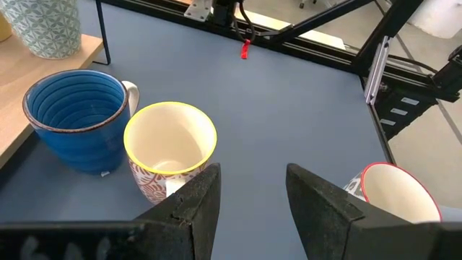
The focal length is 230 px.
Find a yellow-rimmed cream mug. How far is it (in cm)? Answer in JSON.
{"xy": [170, 156], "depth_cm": 28.4}
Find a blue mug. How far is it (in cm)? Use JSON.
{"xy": [76, 118], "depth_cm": 26.6}
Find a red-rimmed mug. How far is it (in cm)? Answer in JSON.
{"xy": [393, 195], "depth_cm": 25.9}
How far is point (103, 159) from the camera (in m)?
0.248
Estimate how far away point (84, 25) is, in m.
0.454
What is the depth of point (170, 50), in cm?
47.2
